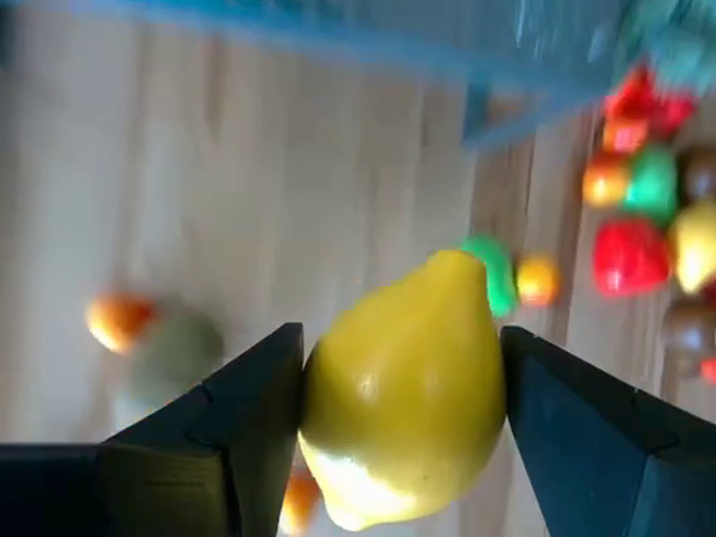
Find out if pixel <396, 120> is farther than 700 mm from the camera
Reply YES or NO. NO
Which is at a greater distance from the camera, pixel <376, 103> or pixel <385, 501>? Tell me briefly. Probably pixel <376, 103>.
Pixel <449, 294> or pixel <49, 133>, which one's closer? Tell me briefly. Pixel <449, 294>.
